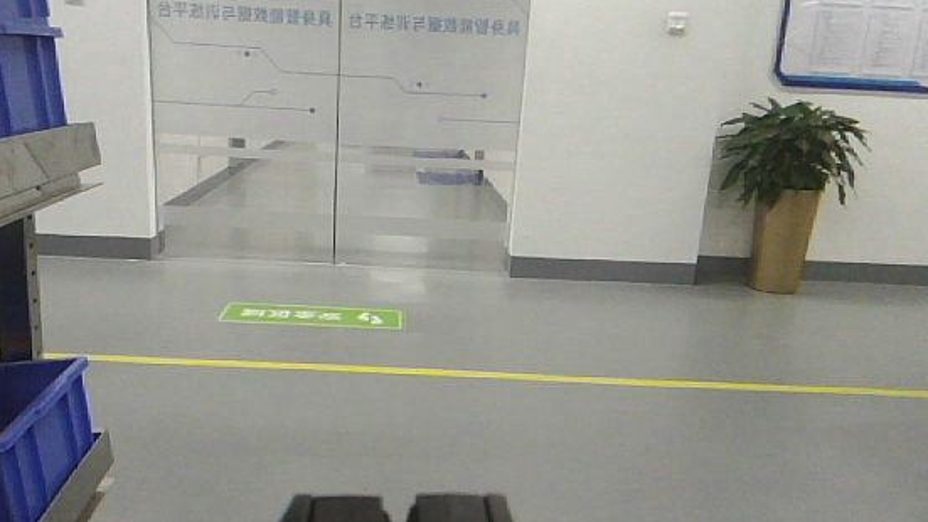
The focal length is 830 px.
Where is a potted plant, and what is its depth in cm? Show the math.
Location: (794, 147)
Opposite edges: (751, 266), (806, 101)
Apparent span = √((806 − 751)² + (266 − 101)²) = 174 px
Physical span ≈ 83.3 cm
Distance = focal length × physical span ÷ apparent span = 830 × 83.3 ÷ 174 = 397.4 cm
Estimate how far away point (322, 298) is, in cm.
369.6
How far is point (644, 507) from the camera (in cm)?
204.0
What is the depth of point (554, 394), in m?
2.715
